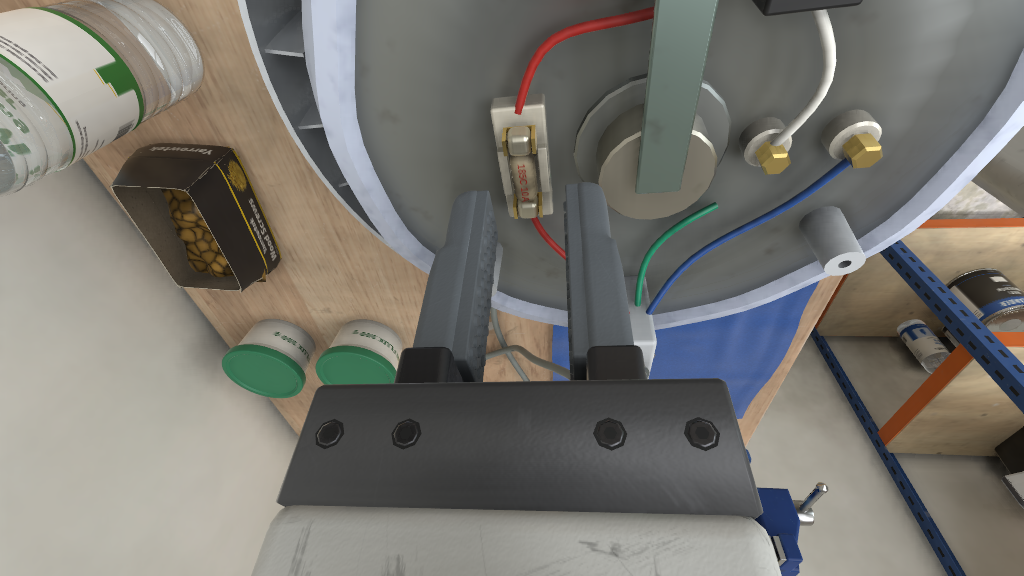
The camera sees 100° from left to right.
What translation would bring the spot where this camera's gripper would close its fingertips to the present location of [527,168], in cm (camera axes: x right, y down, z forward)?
(0.0, -1.3, 0.5)

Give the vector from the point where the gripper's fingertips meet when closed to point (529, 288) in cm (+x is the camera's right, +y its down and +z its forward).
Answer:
(0.3, 2.4, 7.3)

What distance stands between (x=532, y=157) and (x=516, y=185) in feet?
0.034

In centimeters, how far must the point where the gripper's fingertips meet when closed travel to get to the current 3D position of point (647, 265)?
6.7

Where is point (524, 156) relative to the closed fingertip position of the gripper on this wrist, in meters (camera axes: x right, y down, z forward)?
(-0.001, -0.016, 0.003)

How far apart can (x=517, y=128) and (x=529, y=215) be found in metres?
0.030

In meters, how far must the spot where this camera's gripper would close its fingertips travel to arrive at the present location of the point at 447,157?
0.040

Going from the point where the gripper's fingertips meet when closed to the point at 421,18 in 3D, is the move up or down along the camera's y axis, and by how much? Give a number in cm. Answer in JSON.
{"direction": "up", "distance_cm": 4.8}

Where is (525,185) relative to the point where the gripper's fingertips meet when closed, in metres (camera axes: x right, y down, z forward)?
(-0.001, -0.009, 0.009)

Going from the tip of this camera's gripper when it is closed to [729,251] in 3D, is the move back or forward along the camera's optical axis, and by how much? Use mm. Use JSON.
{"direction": "forward", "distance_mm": 47}

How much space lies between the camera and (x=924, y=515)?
1040 millimetres

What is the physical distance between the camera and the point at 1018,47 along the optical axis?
11.2 centimetres

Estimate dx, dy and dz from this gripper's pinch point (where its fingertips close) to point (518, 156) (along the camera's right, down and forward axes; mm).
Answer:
(-3, -16, 3)

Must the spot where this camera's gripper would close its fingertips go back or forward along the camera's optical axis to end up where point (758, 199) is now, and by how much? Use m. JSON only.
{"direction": "forward", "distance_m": 0.027}

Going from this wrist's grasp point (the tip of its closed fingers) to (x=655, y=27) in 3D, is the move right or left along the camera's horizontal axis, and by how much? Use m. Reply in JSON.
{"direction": "right", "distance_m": 0.026}

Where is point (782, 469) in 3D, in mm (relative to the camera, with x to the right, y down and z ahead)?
(734, 492, 1180)

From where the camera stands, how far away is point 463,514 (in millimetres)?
60

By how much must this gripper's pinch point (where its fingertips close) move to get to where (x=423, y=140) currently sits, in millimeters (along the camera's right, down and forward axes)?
(-34, -25, 15)

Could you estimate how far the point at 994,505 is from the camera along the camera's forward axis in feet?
3.535
